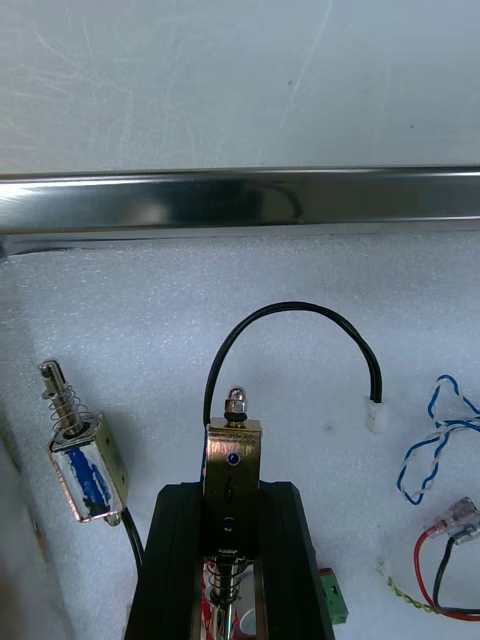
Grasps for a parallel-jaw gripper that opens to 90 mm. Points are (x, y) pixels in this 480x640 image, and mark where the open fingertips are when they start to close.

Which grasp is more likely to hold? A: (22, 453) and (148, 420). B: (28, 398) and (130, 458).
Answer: A

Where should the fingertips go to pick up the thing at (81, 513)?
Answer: [[25, 445], [138, 413]]

